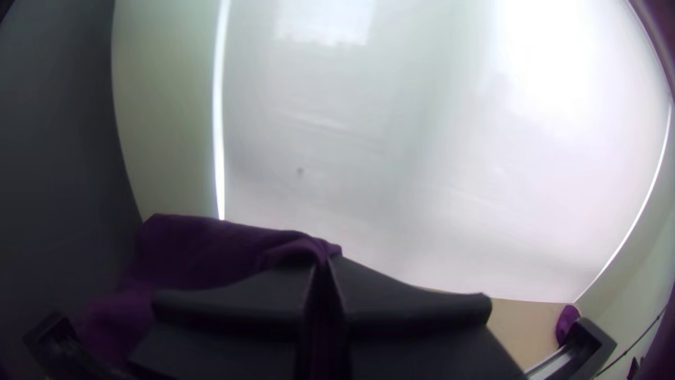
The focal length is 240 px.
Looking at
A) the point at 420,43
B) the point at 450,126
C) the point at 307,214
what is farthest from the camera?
the point at 307,214

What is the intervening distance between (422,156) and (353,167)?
169 millimetres

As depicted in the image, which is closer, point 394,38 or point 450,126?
point 394,38

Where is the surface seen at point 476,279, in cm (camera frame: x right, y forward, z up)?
(56.1, 70.6, -30.6)

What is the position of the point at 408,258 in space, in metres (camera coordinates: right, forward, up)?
(0.279, 0.714, -0.202)

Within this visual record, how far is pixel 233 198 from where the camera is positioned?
732 mm

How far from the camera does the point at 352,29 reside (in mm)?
401

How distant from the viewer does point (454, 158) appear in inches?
19.97

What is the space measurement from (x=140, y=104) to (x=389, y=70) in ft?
2.27

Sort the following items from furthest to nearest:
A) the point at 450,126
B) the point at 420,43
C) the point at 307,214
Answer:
the point at 307,214
the point at 450,126
the point at 420,43

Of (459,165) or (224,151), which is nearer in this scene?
(459,165)

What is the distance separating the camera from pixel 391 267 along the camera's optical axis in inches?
29.52

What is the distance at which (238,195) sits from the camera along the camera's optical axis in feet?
2.36

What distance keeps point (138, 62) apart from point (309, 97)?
522mm

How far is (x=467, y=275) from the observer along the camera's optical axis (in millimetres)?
704

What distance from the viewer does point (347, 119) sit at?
1.691 ft

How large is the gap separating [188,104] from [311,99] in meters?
0.34

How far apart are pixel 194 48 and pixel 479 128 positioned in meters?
0.70

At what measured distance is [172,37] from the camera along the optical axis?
44.2cm

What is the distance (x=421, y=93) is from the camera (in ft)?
1.46

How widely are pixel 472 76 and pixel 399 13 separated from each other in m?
0.20

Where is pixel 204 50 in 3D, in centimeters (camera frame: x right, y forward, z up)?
(-28.0, 46.0, 34.8)

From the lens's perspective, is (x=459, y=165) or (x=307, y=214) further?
(x=307, y=214)
